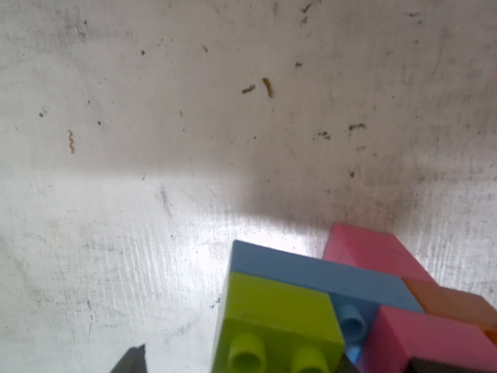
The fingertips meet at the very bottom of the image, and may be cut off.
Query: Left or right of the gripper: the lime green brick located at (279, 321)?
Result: Right.
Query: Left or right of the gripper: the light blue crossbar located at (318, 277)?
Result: Right.
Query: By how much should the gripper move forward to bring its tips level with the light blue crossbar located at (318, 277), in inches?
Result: 0.6 in.
